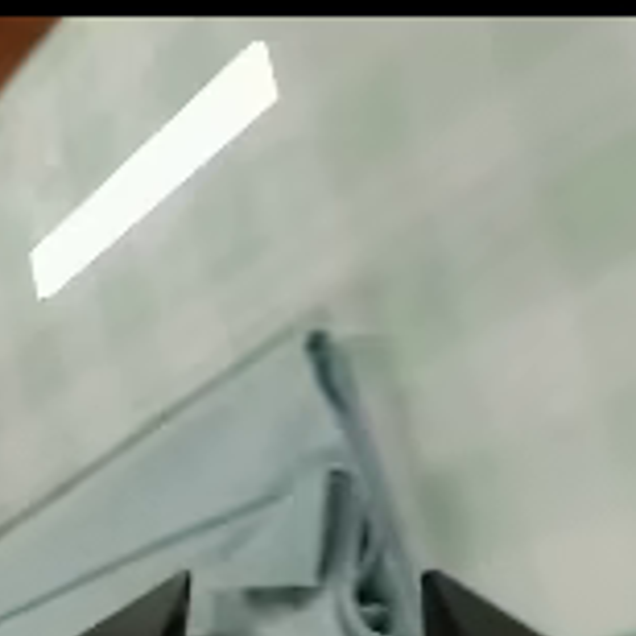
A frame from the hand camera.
When the point at <460, 192> and the point at <101, 571> are compared by camera distance, the farther is the point at <101, 571>.
From where the picture was taken, the point at <291, 311> is about 15.9 inches away.
In this image, the depth of the point at <382, 101> is roughly 14.8 inches.
Of the two, the point at <576, 423> and the point at <200, 543>, the one nearest the camera is the point at <576, 423>.
From the lens, the point at <390, 633> is about 14.4 inches away.
A string stretched from the point at <101, 571> to the point at <200, 543> would measure 3.2 inches.
